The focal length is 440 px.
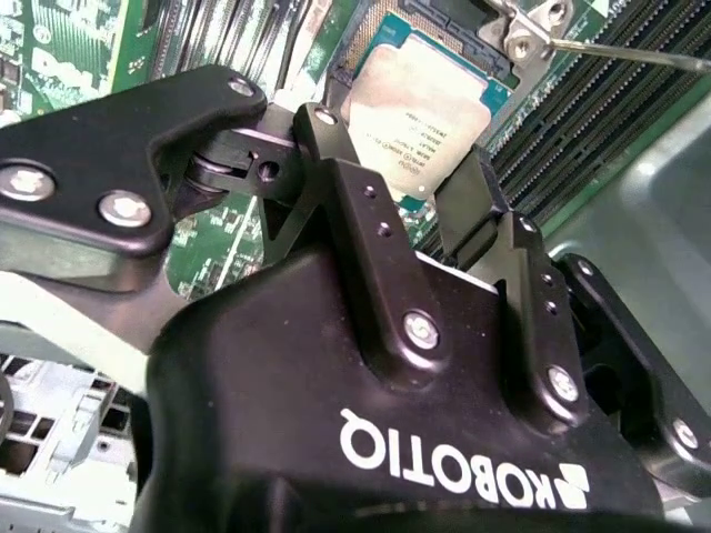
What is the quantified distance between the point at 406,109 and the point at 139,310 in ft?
0.307

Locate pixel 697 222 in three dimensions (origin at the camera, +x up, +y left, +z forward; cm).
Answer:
(1.4, -11.0, 14.0)

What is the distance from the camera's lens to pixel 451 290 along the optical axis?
3.27 inches

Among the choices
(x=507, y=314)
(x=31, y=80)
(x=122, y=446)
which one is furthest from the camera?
(x=122, y=446)

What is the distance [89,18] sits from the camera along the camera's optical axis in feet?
0.452

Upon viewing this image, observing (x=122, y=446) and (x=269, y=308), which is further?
(x=122, y=446)

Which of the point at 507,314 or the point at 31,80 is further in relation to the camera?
the point at 31,80

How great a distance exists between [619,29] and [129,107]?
14.3 cm

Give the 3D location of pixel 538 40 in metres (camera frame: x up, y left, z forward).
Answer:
(0.069, -0.056, 0.135)

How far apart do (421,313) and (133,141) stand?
0.171ft

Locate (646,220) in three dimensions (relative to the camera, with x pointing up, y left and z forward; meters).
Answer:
(0.016, -0.104, 0.156)

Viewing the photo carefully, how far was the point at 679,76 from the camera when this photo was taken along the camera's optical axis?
0.470 ft

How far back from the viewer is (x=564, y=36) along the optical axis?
0.452ft

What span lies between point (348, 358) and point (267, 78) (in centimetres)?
11.7

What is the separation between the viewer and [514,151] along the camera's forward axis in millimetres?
163

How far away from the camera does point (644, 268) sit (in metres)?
0.149

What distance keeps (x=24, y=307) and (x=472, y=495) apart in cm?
6.5

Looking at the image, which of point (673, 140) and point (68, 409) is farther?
point (68, 409)

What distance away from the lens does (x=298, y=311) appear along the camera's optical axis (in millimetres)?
62

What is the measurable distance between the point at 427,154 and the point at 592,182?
0.080m

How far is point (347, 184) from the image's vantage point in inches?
3.13

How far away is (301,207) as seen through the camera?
3.66 inches

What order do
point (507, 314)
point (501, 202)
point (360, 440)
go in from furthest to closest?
point (501, 202)
point (507, 314)
point (360, 440)
